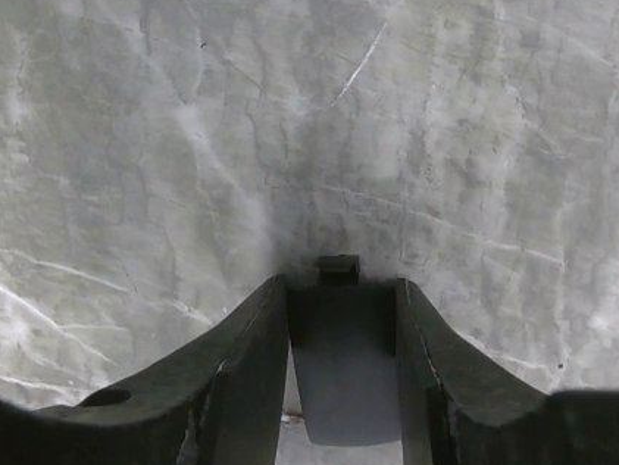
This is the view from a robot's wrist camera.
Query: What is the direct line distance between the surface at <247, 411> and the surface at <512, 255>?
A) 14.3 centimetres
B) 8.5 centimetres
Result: B) 8.5 centimetres
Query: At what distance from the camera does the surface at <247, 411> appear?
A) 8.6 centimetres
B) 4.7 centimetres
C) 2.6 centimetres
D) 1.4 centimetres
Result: A) 8.6 centimetres
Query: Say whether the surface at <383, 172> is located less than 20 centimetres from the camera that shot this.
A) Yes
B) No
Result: A) Yes
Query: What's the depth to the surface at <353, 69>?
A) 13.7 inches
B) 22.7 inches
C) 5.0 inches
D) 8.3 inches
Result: C) 5.0 inches
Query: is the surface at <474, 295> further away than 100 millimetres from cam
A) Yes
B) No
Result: A) Yes
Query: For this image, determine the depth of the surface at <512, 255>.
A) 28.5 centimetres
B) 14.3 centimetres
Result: B) 14.3 centimetres
